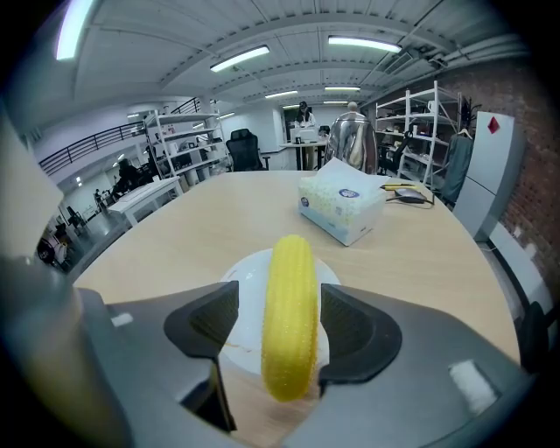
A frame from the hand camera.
### Would you say point [344, 130] sits under 60 cm away from the camera? Answer yes or no.
Yes.

### Between point [387, 248] and point [328, 253], how far is it, in centimeters? Round it.
10 cm.

### Who's farther from the camera here, point [291, 183] or point [325, 111]?
Point [325, 111].

### From where this photo was taken, how far away is point [213, 182], in centimeters? Round it.
62 cm.

### How far is point [291, 183] from point [213, 182], in centimeters? Round it.
42 cm.

